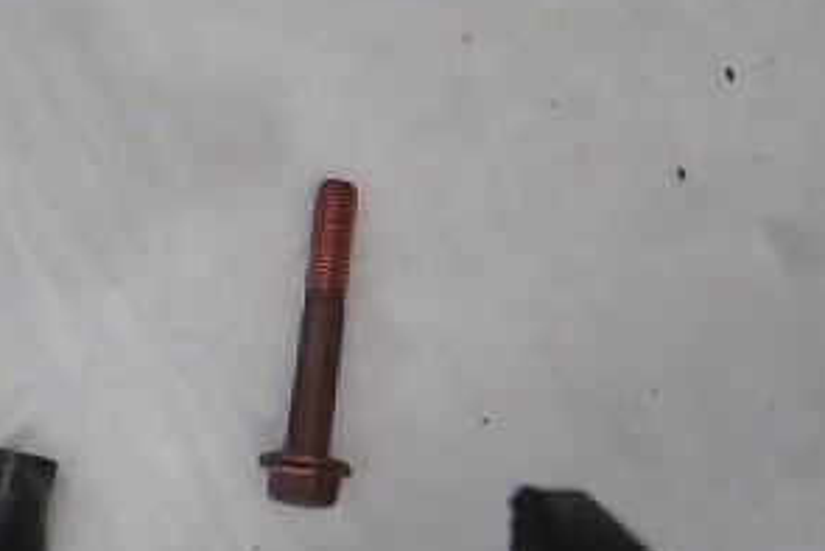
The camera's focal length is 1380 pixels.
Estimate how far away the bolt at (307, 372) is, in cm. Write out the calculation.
True size: about 6.2 cm
Endpoints: (305, 504), (311, 236)
Size in the image = sqrt((311 - 305)^2 + (504 - 236)^2) = 268 px
Distance = focal length * true size / size in the image = 1380 * 6.2 / 268 = 31.9 cm
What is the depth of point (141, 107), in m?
0.319
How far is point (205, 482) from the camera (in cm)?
30.6
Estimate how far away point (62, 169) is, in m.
0.312
